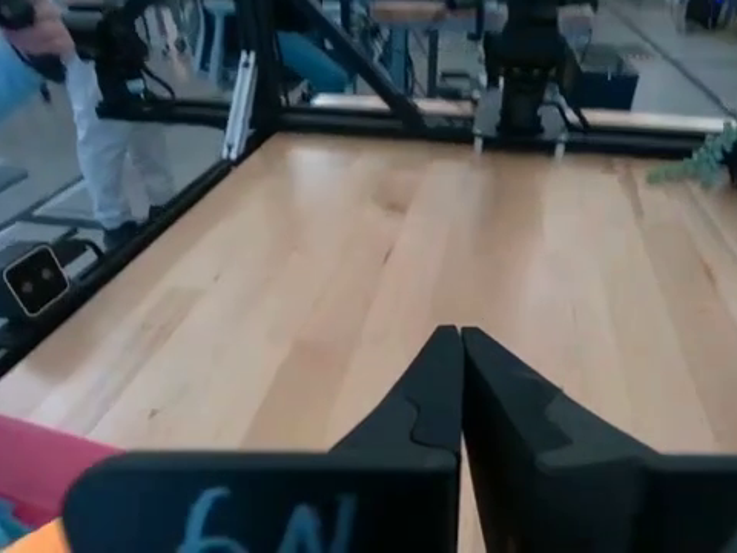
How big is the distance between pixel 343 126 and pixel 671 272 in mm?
478

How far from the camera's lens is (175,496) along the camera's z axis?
35 mm

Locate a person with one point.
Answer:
[9, 85]

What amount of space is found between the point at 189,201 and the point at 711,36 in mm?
4460

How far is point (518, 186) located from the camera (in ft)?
1.88

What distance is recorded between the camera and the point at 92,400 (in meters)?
0.34

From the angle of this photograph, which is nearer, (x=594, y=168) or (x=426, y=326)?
(x=426, y=326)

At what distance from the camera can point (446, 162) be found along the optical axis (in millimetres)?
639

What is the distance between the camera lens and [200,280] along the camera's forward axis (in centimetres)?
44.4

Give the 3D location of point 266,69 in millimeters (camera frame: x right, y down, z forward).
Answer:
(-142, -291, 716)

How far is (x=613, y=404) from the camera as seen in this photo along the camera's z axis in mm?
307

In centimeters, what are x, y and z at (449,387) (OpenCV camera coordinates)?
(1.3, 1.7, 7.7)

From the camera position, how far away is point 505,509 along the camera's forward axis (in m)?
0.07

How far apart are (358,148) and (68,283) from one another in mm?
393

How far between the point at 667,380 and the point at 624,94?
2.01 m

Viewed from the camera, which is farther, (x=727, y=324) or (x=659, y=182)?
(x=659, y=182)

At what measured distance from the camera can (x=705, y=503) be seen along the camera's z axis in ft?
0.11

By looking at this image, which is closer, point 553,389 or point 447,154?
point 553,389
